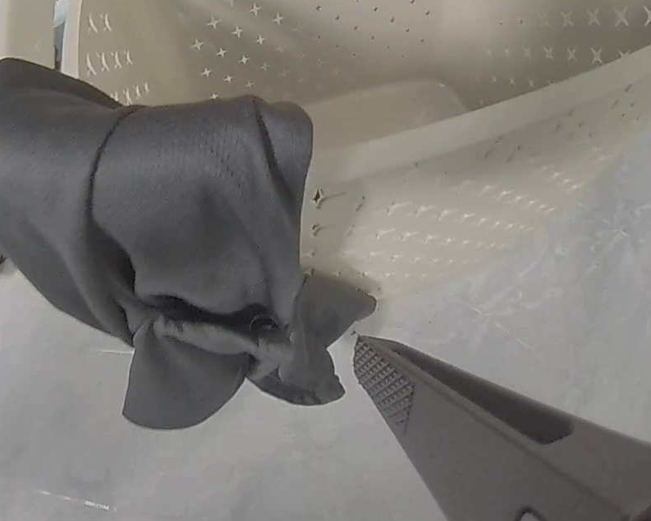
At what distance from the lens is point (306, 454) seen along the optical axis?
0.413 m

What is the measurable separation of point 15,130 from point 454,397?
0.128 meters

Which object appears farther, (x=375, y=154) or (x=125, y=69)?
(x=125, y=69)

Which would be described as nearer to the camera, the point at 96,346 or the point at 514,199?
the point at 514,199

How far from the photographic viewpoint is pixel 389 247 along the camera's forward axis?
0.952 ft

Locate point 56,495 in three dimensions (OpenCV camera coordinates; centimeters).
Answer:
(-24.0, 26.1, 37.9)

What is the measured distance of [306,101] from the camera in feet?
1.667

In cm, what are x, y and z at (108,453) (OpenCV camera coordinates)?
(-19.4, 20.5, 39.7)

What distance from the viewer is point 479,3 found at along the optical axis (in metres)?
0.391

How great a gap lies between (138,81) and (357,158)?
23.1 cm

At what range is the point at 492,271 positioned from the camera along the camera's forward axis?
469 mm

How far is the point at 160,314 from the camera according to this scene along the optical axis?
0.553ft

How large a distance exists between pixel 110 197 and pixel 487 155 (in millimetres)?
159

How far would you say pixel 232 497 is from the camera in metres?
0.398

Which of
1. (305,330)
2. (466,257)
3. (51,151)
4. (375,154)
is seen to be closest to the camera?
(51,151)

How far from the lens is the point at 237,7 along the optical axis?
0.336 metres

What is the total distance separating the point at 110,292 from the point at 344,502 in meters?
0.352

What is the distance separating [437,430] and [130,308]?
113mm

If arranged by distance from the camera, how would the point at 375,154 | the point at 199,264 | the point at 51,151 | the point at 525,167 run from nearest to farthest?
1. the point at 51,151
2. the point at 199,264
3. the point at 375,154
4. the point at 525,167

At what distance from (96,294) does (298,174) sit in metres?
0.080

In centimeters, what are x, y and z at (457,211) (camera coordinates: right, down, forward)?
(7.8, -2.6, 26.7)

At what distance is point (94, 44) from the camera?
21.8cm

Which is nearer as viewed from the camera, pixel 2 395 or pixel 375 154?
pixel 375 154
